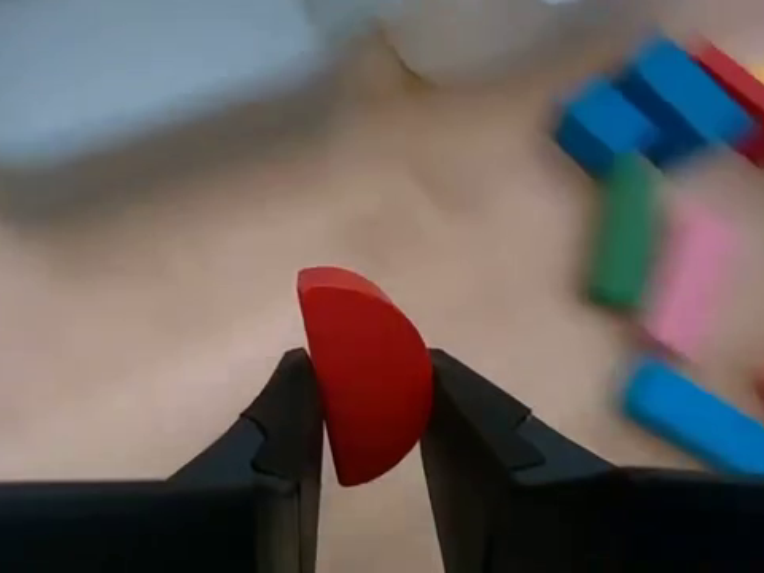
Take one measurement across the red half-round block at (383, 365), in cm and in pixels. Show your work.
Physical span ≈ 2.0 cm
Edges: (318, 380), (429, 355)
Span in the image = √((429 - 318)² + (380 - 355)²) = 114 px
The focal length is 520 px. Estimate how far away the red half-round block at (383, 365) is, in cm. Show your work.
Depth = focal length × physical span / span in the image = 520 × 2.0 / 114 = 9.1 cm
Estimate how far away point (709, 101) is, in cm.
24.4
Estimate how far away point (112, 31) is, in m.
0.251
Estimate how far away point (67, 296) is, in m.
0.219
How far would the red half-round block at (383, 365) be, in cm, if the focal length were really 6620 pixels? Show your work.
Depth = focal length × physical span / span in the image = 6620 × 2.0 / 114 = 116.1 cm
